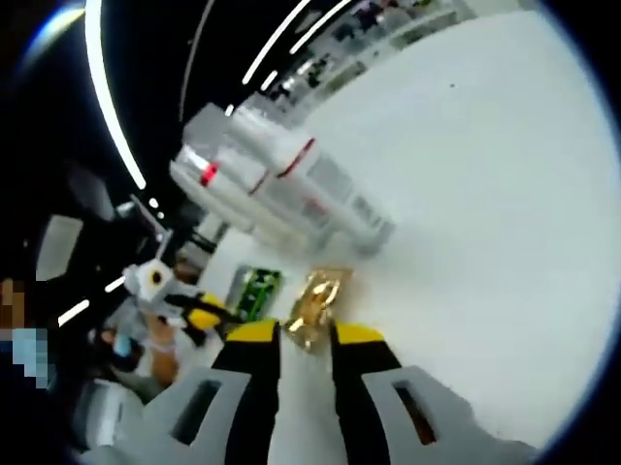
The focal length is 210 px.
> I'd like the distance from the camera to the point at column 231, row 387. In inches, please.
About 1.8 inches.
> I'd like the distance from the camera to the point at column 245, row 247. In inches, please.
About 10.5 inches.
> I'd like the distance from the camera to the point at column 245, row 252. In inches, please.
About 10.0 inches.
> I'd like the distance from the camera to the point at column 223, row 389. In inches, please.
About 1.8 inches.
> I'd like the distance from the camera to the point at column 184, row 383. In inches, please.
About 1.8 inches.
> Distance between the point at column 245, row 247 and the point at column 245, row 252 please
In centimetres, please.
approx 1.5 centimetres
